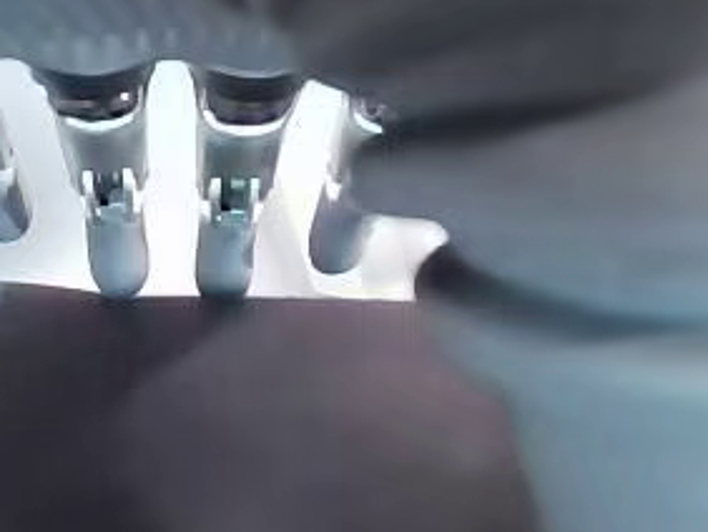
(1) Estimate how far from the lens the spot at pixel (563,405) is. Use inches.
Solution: Approximately 2.9 in.
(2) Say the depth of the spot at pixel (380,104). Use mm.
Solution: The camera is 74 mm from the spot at pixel (380,104).
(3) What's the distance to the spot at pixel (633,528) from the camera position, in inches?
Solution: Around 3.0 in.
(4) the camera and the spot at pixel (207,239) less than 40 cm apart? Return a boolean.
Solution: true
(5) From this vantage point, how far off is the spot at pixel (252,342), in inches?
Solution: Maybe 7.4 in.
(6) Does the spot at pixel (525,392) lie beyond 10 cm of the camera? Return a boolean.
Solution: false
